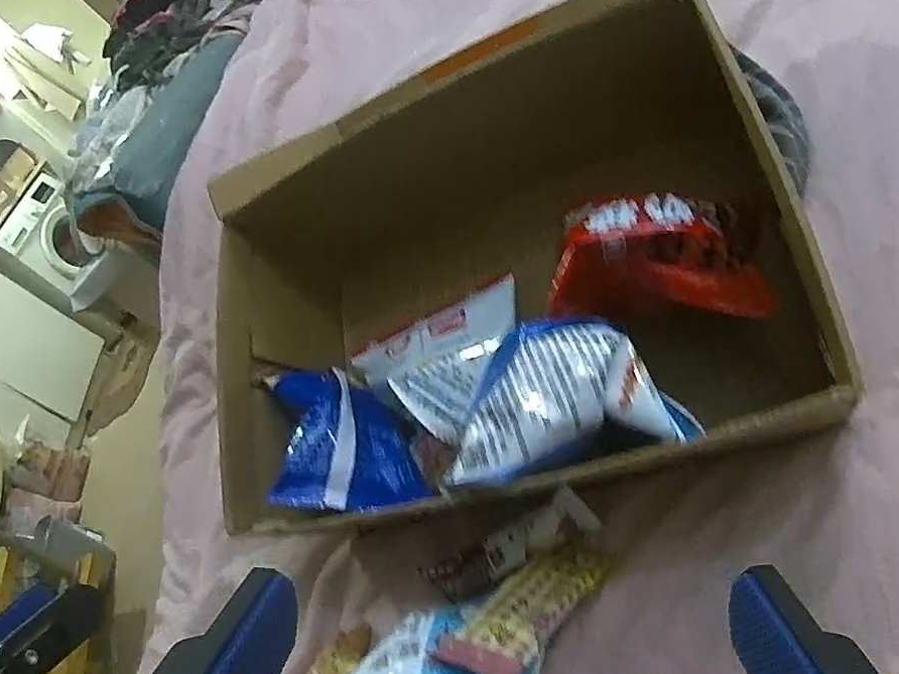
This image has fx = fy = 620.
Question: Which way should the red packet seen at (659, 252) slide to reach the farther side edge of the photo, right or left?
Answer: Left.

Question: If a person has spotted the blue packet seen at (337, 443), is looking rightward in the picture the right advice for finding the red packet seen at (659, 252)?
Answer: Yes.

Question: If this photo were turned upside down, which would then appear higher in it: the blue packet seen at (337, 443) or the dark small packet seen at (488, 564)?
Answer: The dark small packet.

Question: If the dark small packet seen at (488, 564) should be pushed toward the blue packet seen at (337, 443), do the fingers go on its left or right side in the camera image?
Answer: Right.

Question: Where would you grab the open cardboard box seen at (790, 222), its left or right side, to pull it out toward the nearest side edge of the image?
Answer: Right.

